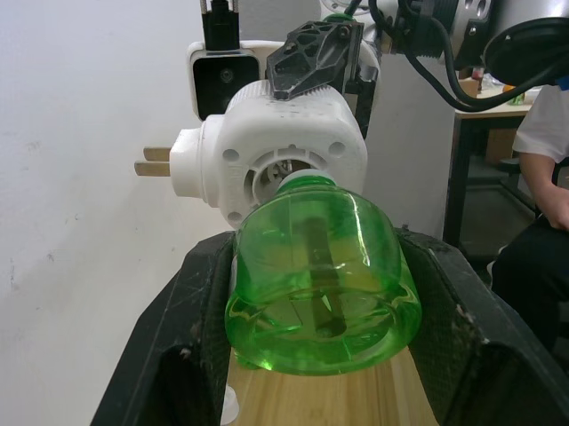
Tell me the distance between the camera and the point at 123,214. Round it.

33 cm

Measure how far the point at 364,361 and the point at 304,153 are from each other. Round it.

7 cm

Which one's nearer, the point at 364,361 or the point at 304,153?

The point at 364,361

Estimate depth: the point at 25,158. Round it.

23 cm

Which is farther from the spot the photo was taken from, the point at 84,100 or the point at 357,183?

The point at 84,100

